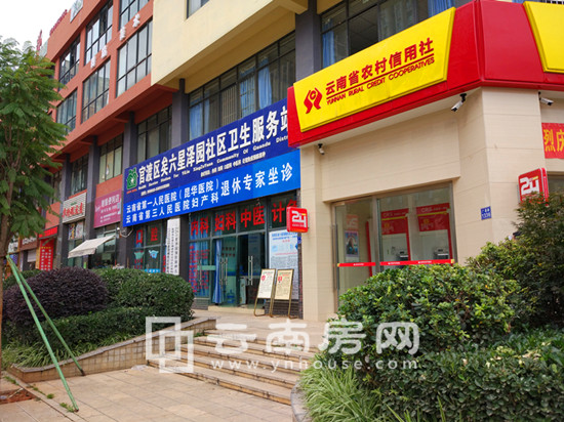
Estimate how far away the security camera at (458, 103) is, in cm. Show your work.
Opposite edges: (465, 92), (454, 111)
Actual size ≈ 42.0 cm
Size in pixels = √((465 - 454)² + (111 - 92)²) = 22 px
Focal length ≈ 460 px
Distance = focal length × actual size / size in pixels = 460 × 42.0 / 22 = 878.2 cm
